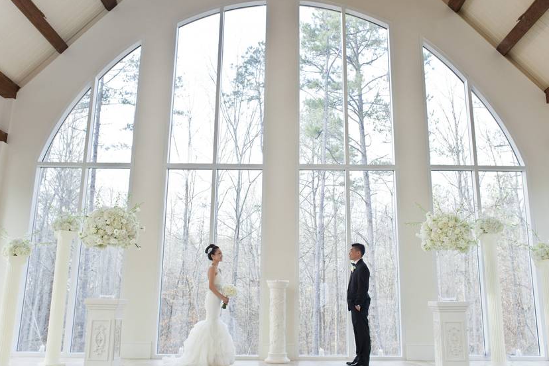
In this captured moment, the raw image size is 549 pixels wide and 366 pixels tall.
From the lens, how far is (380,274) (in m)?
7.34

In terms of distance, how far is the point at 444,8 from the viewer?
828cm

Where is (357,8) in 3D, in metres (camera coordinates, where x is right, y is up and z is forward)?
(1.41, 2.98, 8.36)

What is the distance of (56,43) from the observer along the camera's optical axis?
796 centimetres

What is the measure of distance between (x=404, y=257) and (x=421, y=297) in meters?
0.61

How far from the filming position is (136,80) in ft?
27.0

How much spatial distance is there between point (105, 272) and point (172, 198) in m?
1.46

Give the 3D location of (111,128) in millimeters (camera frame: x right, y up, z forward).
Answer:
(-2624, 883, 8005)

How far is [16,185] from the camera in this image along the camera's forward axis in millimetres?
7734

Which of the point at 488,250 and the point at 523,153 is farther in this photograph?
the point at 523,153

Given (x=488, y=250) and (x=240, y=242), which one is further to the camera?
(x=240, y=242)

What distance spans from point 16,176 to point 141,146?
198 centimetres

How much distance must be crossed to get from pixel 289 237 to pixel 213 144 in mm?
1926

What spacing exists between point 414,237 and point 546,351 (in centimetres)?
242

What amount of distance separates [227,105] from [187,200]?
5.55 ft

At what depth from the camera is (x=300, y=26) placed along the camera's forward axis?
27.6 feet

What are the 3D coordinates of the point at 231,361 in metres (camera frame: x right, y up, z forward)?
(-0.53, -2.21, 6.15)

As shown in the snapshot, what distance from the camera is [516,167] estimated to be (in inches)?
303

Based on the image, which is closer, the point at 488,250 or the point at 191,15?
the point at 488,250

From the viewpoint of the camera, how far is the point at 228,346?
6.15 m

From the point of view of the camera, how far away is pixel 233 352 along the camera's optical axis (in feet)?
20.4
